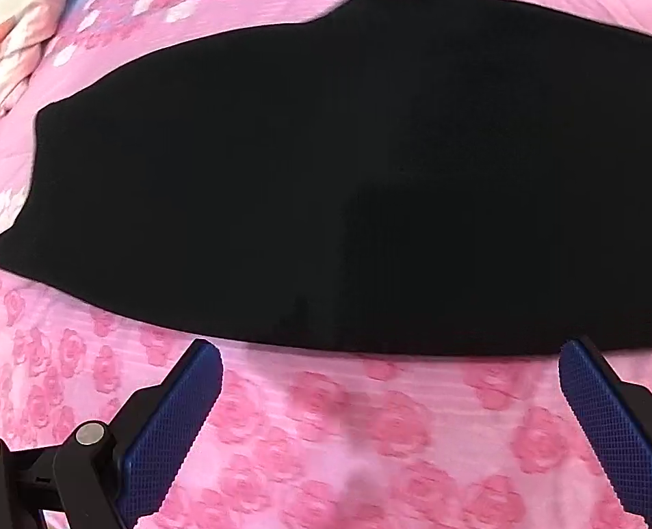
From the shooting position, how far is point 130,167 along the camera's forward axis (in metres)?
0.292

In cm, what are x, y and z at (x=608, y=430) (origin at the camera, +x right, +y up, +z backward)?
(6.0, -3.9, -7.3)

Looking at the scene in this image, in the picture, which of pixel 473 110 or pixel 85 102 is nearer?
pixel 473 110

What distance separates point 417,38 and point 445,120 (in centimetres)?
6.4

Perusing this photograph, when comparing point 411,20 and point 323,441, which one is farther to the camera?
point 411,20

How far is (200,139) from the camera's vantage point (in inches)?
10.81

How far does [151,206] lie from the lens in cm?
27.6

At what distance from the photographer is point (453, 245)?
0.677 feet

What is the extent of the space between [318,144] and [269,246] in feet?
0.218

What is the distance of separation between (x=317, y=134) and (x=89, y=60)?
13.39 inches

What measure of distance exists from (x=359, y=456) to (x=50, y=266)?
278mm

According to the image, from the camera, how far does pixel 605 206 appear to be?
0.183 meters

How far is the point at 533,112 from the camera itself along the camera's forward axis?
205mm

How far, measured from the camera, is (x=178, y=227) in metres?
0.264

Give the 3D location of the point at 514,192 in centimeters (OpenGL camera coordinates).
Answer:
(9.7, 3.7, -20.1)

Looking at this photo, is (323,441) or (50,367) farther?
(50,367)

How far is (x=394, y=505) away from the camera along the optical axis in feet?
0.618
